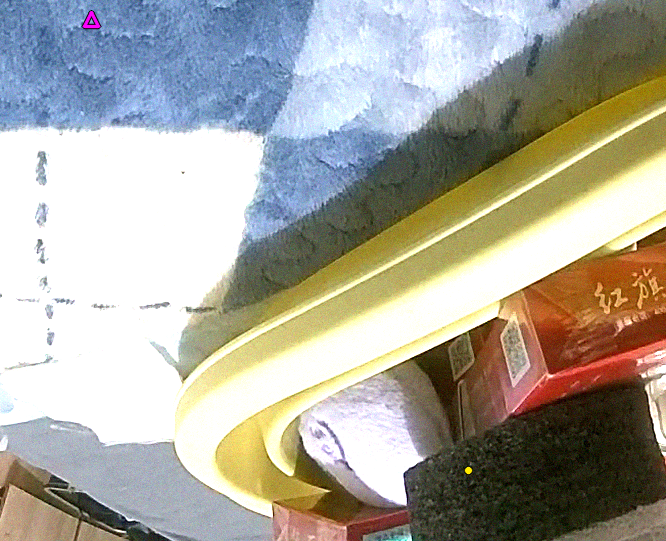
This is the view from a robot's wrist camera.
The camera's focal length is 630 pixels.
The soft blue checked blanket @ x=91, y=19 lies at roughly 4 inches from the camera.
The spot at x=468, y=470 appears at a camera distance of 6 inches.
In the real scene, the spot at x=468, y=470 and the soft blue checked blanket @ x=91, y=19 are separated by 5 inches, point to point.
